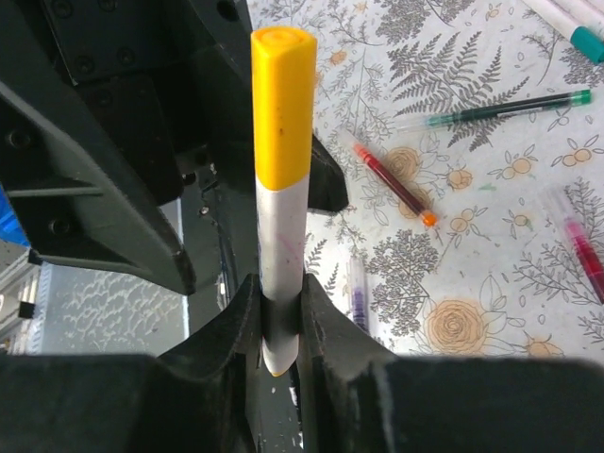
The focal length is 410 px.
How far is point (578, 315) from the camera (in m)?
0.25
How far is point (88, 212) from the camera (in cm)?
12.2
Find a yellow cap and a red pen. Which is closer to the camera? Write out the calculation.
Yellow cap: pixel (284, 46), depth ~ 7.3 cm
Red pen: pixel (348, 139), depth ~ 40.8 cm
Comparison: 7.3 < 40.8
Closer to the camera: yellow cap
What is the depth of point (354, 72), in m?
0.44
